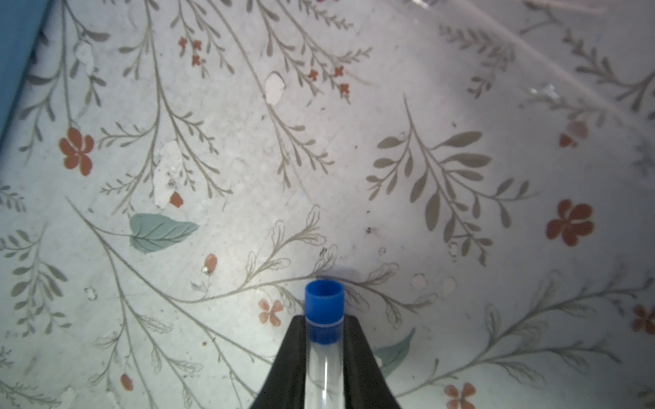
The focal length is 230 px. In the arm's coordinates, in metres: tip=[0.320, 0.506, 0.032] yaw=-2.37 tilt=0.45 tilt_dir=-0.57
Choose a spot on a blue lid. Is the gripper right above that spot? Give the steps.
Blue lid: pixel (324, 291)
Spot straight below the gripper: (322, 329)
Error right in the picture ≈ 0.001 m
Error up in the picture ≈ 0.017 m
Picture right, in the arm's axes = (cos(yaw), sin(yaw)) = (cos(-2.37), sin(-2.37)) = (-0.717, -0.697)
Picture up, in the arm's axes = (-sin(yaw), cos(yaw)) = (0.697, -0.717)
Move = error right × picture right + error up × picture up = 0.001 × (-0.717, -0.697) + 0.017 × (0.697, -0.717) = (0.011, -0.013) m
Goal = tip + move = (0.320, 0.506) + (0.011, -0.013) = (0.331, 0.493) m
Length of the move = √(0.011² + (-0.013)²) = 0.017 m
Lined up (within 0.02 m)? 0.017 < 0.02, so yes
